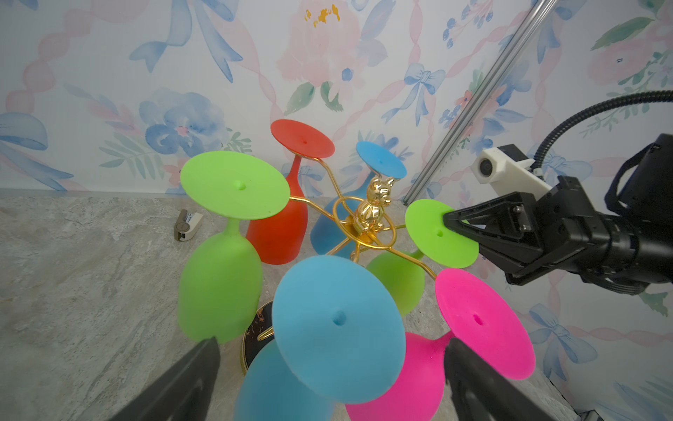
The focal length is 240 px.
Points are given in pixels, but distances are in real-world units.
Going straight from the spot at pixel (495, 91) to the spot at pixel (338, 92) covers 0.532 m.
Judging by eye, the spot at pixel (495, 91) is 0.739 m from the camera.
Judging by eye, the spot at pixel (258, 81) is 0.488 m from the camera.
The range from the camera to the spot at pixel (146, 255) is 0.422 m.
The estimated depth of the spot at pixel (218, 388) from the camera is 0.332 m.
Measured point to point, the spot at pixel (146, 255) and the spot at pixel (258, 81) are 0.377 m apart.
